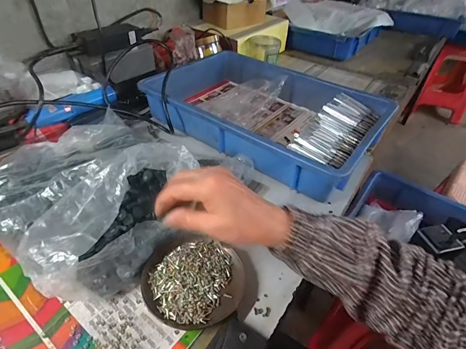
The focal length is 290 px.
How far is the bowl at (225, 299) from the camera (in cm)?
34.3
